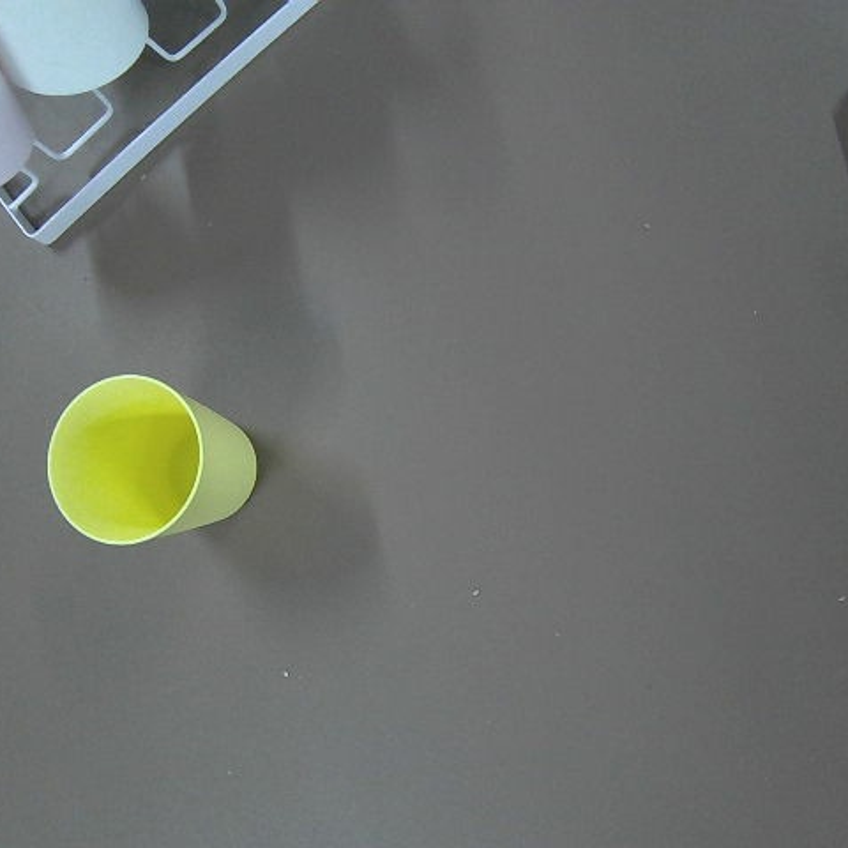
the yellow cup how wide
9.4 centimetres.

